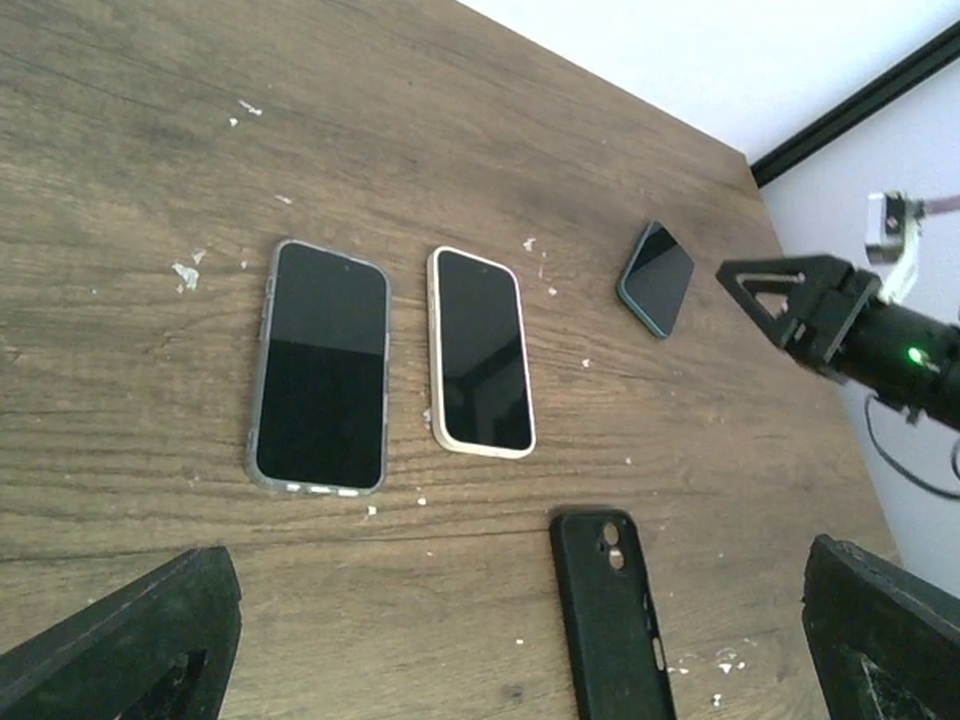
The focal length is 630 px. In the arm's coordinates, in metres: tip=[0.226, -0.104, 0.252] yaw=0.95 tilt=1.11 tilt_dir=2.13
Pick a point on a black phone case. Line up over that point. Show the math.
Black phone case: pixel (622, 687)
Spot straight below the gripper: (178, 675)
Offset right in the picture ≈ 0.262 m
Offset up in the picture ≈ 0.002 m
Picture right, in the arm's axes = (cos(yaw), sin(yaw)) = (cos(0.95), sin(0.95)) = (0.582, 0.813)
Picture up, in the arm's axes = (-sin(yaw), cos(yaw)) = (-0.813, 0.582)
Move = offset right × picture right + offset up × picture up = 0.262 × (0.582, 0.813) + 0.002 × (-0.813, 0.582) = (0.151, 0.214) m
New position = tip + move = (0.226, -0.104) + (0.151, 0.214) = (0.377, 0.110) m
Length of the move = √(0.151² + 0.214²) = 0.262 m
Lined up already (within 0.02 m)? 0.262 ≥ 0.02, so no
